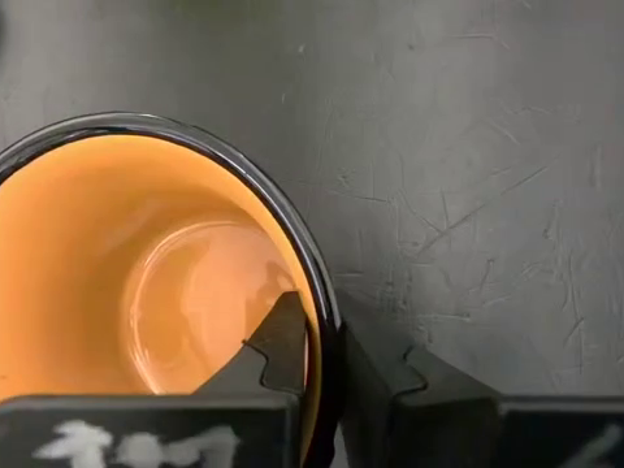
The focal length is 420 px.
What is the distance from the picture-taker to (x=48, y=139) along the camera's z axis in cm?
10.2

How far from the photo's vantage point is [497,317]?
0.171 meters

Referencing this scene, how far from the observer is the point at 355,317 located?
87 millimetres

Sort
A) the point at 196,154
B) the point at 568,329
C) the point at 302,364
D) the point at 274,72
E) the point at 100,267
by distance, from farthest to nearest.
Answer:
the point at 274,72, the point at 568,329, the point at 100,267, the point at 196,154, the point at 302,364

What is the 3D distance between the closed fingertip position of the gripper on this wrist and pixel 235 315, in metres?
0.041

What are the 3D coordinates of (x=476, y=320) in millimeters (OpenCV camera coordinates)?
(65, 34, 172)

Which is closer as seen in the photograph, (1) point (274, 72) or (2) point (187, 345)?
(2) point (187, 345)

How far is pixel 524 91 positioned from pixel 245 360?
172 mm

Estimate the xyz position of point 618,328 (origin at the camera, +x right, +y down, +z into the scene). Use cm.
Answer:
(11.4, 3.5, 16.6)

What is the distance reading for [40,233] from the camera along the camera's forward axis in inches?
4.58

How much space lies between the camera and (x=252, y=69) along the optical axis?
19.7 cm

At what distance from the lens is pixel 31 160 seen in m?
0.103

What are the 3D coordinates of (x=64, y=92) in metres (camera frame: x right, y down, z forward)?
(-0.129, -0.074, 0.206)

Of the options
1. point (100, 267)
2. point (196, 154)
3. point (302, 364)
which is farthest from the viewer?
point (100, 267)

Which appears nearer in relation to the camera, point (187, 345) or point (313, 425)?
point (313, 425)

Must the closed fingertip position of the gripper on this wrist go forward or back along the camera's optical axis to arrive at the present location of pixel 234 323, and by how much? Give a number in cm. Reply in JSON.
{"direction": "forward", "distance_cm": 3.0}

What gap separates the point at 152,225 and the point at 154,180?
0.96 inches

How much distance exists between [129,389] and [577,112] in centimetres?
20.2

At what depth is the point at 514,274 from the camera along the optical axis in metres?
0.173

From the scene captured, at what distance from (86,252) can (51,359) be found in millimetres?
34

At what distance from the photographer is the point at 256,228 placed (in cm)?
13.9

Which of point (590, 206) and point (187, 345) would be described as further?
point (590, 206)

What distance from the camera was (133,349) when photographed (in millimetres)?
141

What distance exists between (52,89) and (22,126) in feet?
0.083

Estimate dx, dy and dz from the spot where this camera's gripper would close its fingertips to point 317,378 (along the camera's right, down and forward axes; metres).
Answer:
(0.001, 0.011, -0.024)

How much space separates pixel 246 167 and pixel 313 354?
1.73 inches

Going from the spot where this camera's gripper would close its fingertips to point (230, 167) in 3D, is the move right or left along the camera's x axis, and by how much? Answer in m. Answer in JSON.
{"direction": "left", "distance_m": 0.019}
